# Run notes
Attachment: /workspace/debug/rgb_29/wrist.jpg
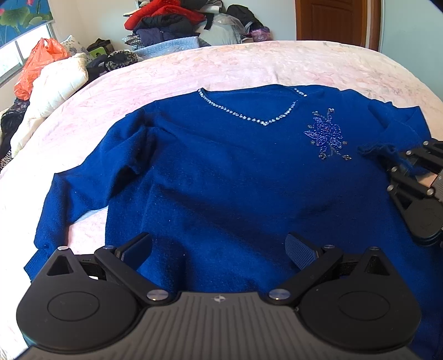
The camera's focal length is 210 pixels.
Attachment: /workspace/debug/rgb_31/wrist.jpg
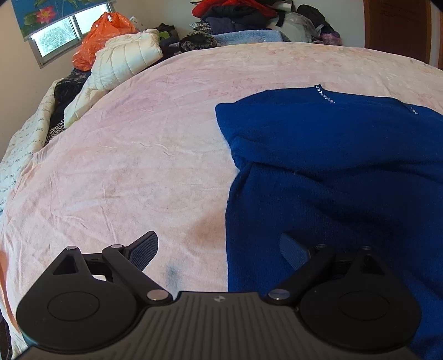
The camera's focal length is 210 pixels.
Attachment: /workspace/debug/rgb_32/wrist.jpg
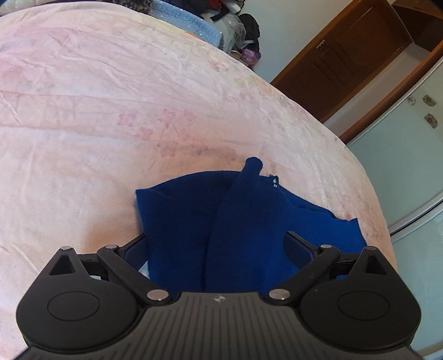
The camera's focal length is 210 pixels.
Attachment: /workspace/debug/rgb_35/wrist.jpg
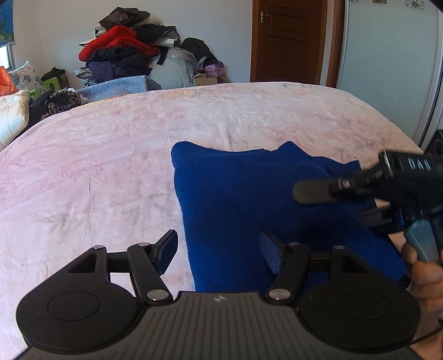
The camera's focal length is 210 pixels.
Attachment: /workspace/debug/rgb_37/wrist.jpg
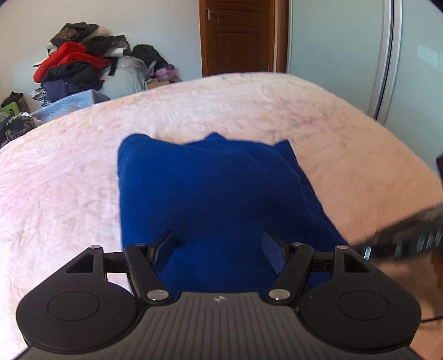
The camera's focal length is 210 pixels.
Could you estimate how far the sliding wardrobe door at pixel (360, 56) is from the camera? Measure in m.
0.638
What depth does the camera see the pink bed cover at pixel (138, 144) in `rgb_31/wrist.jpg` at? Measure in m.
0.300
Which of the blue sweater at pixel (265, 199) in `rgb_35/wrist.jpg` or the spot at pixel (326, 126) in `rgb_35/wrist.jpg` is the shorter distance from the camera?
blue sweater at pixel (265, 199) in `rgb_35/wrist.jpg`
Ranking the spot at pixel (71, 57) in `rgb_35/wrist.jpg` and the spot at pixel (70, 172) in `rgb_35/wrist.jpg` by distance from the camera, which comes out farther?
spot at pixel (71, 57) in `rgb_35/wrist.jpg`
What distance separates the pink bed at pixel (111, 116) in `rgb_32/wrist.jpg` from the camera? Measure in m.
0.175
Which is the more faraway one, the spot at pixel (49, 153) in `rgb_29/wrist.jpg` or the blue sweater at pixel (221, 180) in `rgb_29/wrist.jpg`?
spot at pixel (49, 153) in `rgb_29/wrist.jpg`
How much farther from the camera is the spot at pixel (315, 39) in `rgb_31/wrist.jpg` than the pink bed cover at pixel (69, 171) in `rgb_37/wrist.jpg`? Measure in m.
1.150
